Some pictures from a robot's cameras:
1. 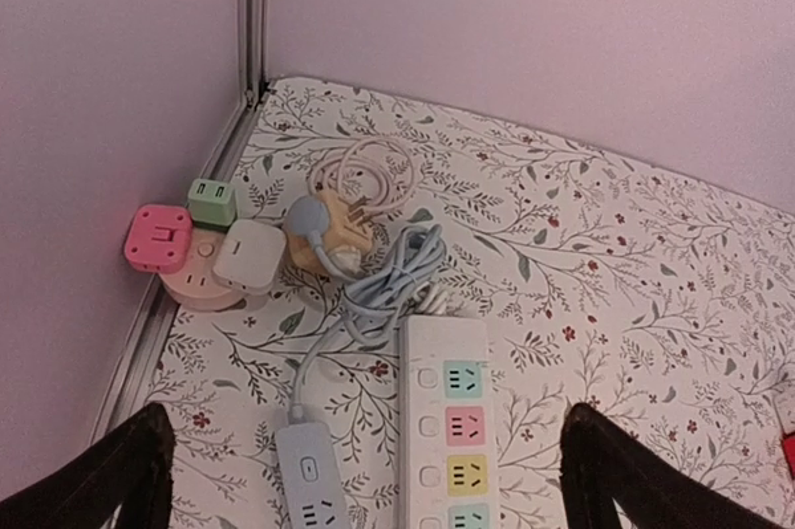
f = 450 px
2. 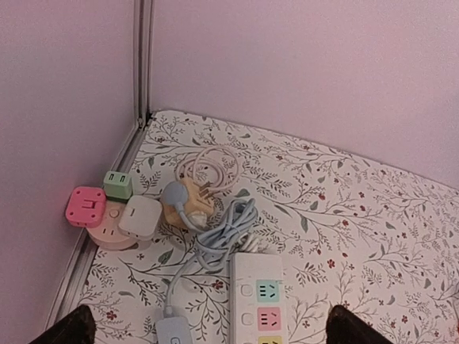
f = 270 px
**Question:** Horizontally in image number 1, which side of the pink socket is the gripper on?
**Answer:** Right.

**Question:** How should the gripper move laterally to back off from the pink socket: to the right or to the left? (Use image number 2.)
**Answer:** Right.

